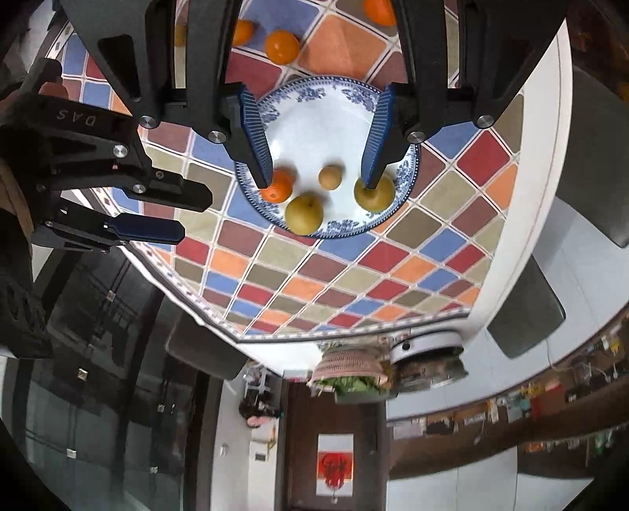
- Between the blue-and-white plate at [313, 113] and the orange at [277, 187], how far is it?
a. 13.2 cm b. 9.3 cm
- b.
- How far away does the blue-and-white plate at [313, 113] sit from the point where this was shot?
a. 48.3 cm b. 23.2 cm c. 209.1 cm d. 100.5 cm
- b.
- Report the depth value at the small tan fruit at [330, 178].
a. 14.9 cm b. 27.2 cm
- b.
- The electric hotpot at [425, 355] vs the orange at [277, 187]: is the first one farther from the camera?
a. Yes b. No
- a.
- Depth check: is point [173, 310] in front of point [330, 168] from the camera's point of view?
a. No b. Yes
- a.
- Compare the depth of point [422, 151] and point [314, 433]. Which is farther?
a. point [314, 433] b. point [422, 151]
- a.
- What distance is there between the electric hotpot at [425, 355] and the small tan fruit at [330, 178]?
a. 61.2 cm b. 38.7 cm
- a.
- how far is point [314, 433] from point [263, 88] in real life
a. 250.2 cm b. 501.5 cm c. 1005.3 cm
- a.
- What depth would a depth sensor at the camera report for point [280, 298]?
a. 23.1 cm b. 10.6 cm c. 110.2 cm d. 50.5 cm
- d.
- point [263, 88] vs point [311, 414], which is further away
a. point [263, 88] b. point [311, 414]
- b.
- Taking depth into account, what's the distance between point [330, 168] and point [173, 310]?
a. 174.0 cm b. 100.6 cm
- a.
